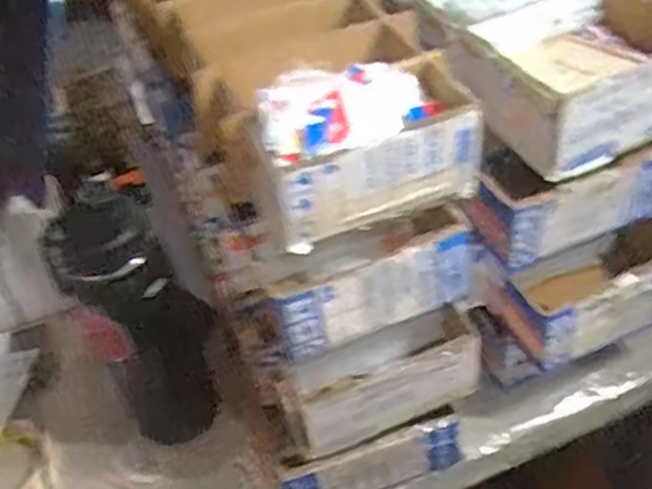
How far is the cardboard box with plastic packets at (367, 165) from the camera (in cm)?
53.7
